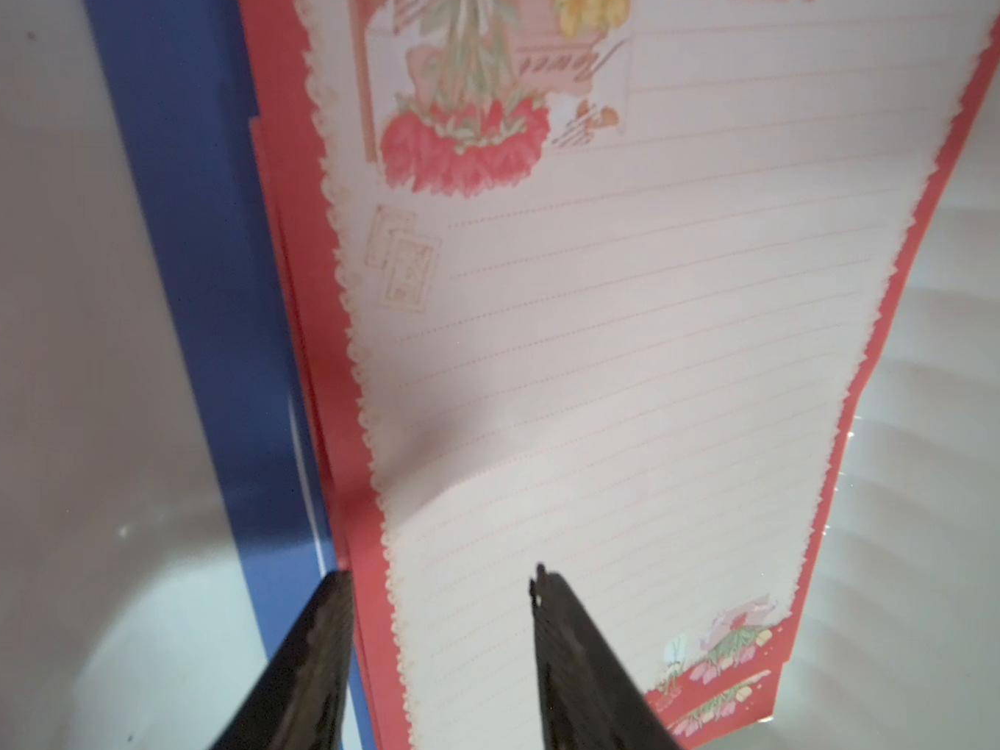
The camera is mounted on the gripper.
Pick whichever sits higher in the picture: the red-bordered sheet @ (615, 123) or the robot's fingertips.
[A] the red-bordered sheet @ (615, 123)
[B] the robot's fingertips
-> [A]
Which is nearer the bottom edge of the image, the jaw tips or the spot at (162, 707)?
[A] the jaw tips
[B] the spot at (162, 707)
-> [B]
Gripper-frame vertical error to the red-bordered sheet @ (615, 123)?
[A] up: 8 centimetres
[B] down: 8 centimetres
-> [A]
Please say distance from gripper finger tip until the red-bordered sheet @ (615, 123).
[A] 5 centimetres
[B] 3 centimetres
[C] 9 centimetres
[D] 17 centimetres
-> [C]
